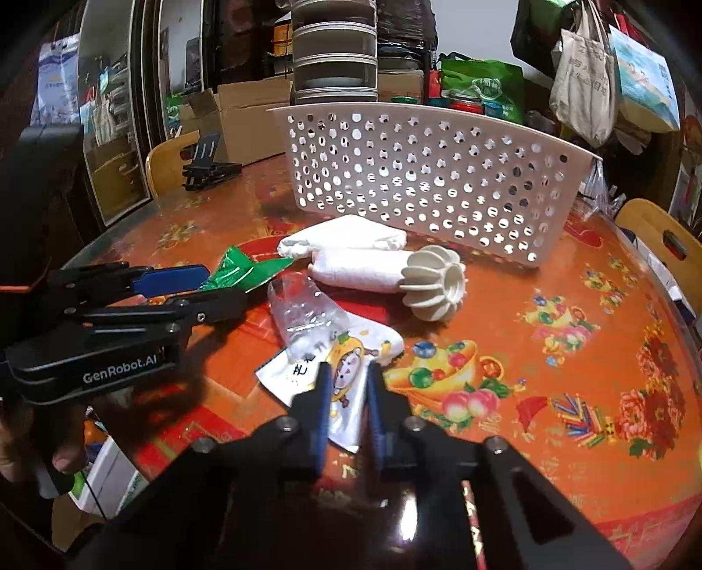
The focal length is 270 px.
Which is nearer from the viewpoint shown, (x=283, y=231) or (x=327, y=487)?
(x=327, y=487)

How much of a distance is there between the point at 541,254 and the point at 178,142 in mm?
830

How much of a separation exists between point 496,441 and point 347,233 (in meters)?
0.175

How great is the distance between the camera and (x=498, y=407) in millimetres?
121

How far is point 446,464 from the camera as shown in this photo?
60 mm

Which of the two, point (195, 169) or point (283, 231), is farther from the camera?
point (195, 169)

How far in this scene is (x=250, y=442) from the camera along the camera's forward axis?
0.226 feet

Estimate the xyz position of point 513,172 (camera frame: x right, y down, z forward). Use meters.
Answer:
(0.121, -0.094, 0.153)

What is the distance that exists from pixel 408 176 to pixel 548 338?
165mm

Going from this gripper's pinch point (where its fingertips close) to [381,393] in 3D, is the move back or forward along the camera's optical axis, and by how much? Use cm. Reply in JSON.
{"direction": "back", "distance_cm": 2.9}

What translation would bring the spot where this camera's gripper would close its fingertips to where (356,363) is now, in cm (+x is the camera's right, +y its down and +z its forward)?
(0.3, -0.6, 0.2)

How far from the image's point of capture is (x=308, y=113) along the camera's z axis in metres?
0.192

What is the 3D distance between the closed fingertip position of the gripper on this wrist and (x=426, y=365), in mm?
47

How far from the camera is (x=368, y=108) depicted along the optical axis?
168 mm

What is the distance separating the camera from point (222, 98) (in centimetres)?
38.3

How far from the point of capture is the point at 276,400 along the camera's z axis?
0.131m

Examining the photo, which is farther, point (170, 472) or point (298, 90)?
point (298, 90)

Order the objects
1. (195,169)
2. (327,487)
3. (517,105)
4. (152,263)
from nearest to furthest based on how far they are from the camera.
1. (327,487)
2. (152,263)
3. (195,169)
4. (517,105)

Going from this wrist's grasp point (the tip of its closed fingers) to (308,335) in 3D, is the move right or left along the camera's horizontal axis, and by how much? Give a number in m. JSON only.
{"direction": "left", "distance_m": 0.023}

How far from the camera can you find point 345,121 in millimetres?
184

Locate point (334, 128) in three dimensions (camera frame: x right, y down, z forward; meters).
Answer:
(-0.011, -0.145, 0.193)

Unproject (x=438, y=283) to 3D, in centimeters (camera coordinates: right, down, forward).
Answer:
(4.8, -1.0, 13.9)

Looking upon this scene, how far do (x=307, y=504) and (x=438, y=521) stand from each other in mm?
74

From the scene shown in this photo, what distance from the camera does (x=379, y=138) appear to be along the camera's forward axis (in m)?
0.183

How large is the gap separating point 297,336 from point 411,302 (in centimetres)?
6.6

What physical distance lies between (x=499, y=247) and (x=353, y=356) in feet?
0.534

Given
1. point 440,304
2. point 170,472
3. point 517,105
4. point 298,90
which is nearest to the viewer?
point 170,472
